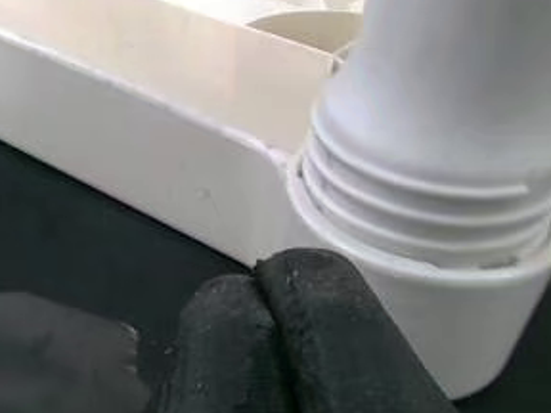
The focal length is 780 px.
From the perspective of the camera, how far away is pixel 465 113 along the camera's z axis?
12.4 cm

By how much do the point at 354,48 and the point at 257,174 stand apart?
3.6cm

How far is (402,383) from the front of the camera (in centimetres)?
6.7

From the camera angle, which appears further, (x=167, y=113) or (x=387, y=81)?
(x=167, y=113)

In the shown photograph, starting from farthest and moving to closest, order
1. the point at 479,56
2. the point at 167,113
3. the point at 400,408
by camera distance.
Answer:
the point at 167,113
the point at 479,56
the point at 400,408

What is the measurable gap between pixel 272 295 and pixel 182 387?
0.071 feet

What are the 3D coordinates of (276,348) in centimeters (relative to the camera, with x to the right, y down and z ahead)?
(0.0, 1.4, 7.4)

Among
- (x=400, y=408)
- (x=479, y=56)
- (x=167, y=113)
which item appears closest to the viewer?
(x=400, y=408)

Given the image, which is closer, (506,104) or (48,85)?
(506,104)

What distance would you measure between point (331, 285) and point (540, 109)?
0.059 metres

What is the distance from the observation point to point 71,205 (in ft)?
0.609

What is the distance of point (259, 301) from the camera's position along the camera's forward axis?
0.283 feet

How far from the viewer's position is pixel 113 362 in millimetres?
147

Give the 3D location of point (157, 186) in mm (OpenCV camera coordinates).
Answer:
(-27, -4, 175)

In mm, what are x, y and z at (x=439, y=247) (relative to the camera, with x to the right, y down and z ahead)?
(27, 7, 131)

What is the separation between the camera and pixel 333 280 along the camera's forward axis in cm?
9.0

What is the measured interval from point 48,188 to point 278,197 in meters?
0.067

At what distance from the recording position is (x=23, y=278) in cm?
16.4

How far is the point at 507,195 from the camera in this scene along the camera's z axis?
127 millimetres

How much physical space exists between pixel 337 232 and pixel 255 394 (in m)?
0.071

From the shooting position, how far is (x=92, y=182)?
187mm

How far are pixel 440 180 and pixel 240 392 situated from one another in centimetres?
7.1
